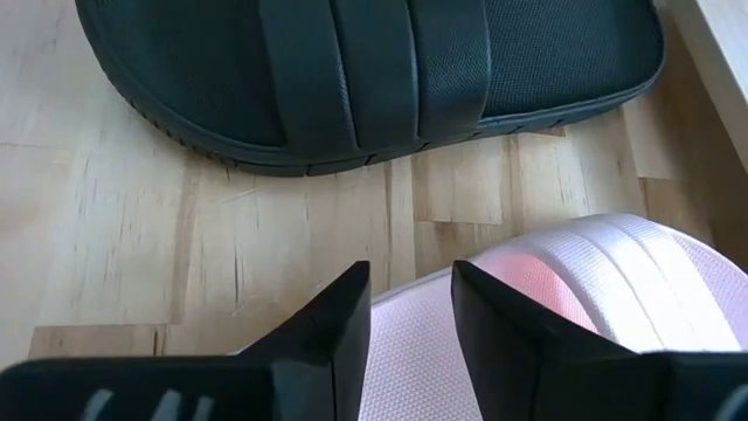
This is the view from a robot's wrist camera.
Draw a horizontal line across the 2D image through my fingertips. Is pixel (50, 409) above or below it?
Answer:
below
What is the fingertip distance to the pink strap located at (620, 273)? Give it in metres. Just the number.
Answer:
0.077
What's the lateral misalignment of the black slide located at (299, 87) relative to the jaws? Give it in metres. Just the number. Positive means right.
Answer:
-0.037
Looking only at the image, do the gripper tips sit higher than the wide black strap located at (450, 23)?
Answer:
no
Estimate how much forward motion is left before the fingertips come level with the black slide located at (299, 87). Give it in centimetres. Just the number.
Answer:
3.5
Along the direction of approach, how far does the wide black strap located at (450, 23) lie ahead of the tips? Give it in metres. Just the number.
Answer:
0.050
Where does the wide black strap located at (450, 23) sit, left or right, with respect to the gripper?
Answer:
right
